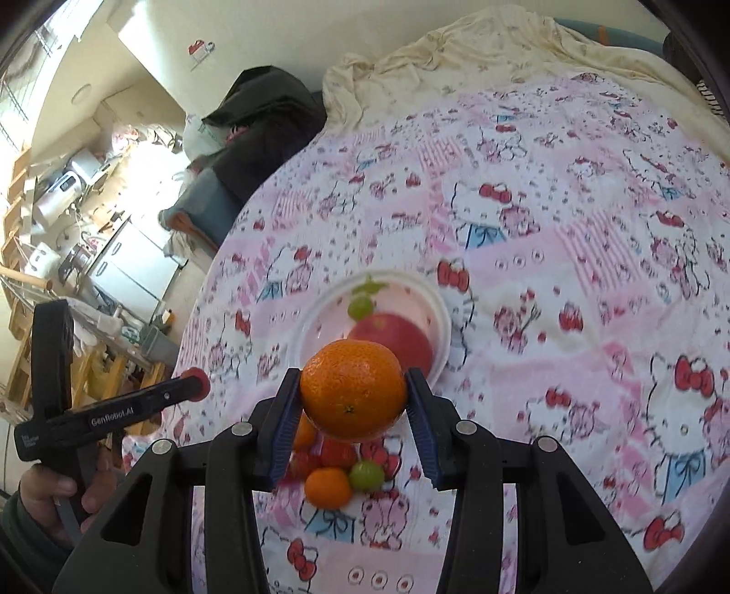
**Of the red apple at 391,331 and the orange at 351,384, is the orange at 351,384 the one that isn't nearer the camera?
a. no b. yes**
a

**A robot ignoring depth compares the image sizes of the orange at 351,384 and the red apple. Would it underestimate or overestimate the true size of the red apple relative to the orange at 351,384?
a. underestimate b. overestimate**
a

